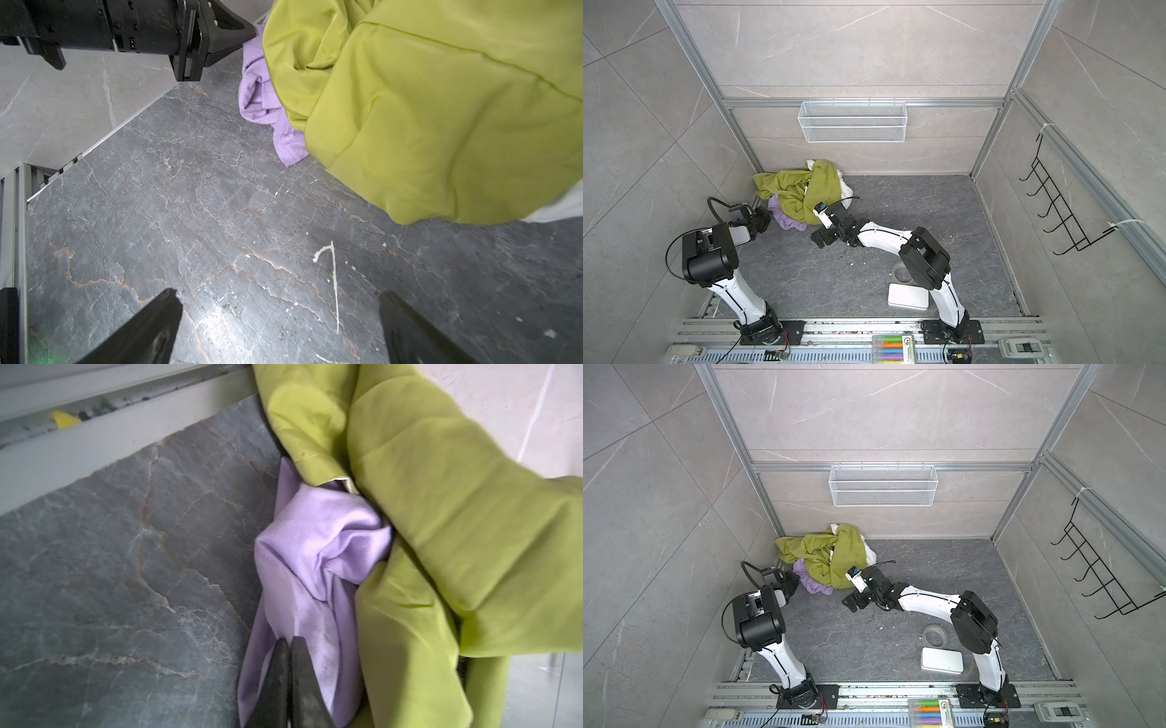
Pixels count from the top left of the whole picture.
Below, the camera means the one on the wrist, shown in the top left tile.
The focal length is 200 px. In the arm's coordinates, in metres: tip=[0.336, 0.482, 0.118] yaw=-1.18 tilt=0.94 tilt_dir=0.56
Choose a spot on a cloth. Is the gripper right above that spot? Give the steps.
Cloth: pixel (261, 101)
Where the gripper would land: (302, 293)
Error right in the picture ≈ -0.037 m
Error up in the picture ≈ 0.204 m
Picture right, in the arm's axes = (cos(yaw), sin(yaw)) = (cos(-1.18), sin(-1.18)) = (0.381, -0.925)
Picture up, in the arm's axes = (-sin(yaw), cos(yaw)) = (0.925, 0.381)
Move = error right · picture right + error up · picture up = -0.037 · (0.381, -0.925) + 0.204 · (0.925, 0.381) = (0.175, 0.112) m
New position = tip + move = (0.336, 0.482) + (0.175, 0.112) = (0.511, 0.594) m
Distance to move = √(0.175² + 0.112²) = 0.208 m
Lined up (within 0.02 m)? 0.208 ≥ 0.02, so no
